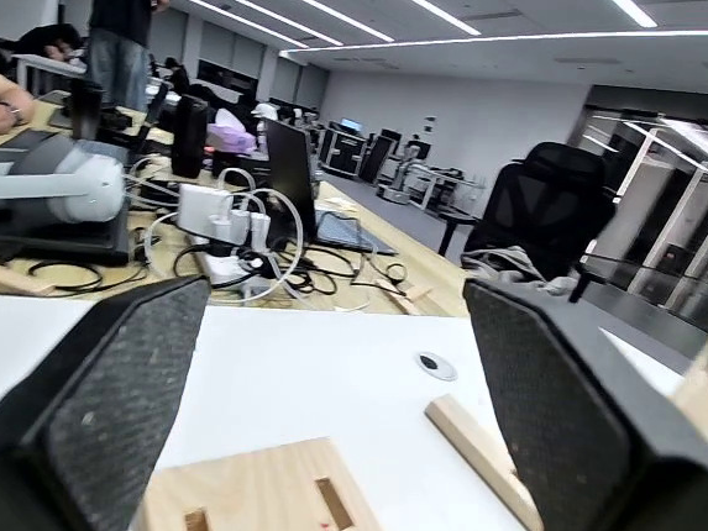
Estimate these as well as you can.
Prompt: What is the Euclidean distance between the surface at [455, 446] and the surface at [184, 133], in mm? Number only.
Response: 1010

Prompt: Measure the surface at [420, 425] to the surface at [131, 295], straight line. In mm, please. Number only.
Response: 372

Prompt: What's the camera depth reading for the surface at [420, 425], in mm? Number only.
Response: 387

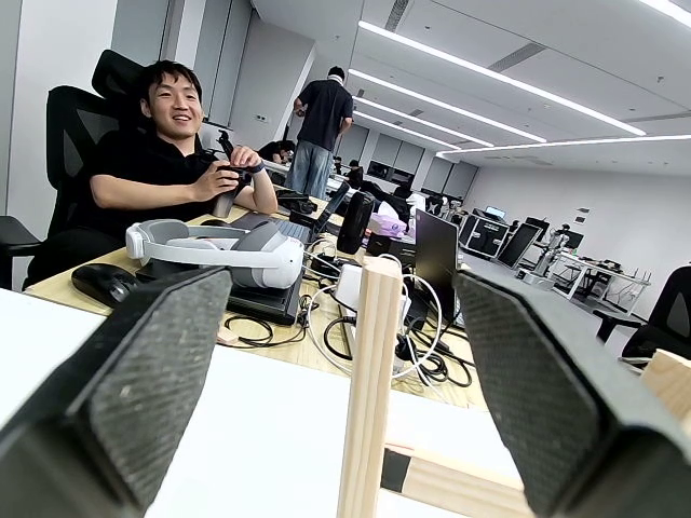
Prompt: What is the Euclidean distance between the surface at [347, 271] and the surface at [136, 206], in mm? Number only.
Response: 668

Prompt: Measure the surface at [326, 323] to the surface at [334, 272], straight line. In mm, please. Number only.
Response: 257

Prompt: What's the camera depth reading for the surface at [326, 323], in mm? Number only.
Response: 598

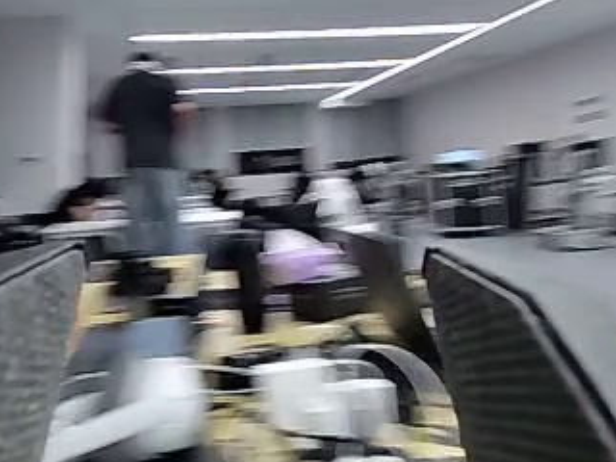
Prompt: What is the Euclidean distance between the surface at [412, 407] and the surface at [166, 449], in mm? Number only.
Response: 331

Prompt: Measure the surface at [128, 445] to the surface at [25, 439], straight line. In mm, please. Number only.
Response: 554

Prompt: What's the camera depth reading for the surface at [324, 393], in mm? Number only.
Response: 659

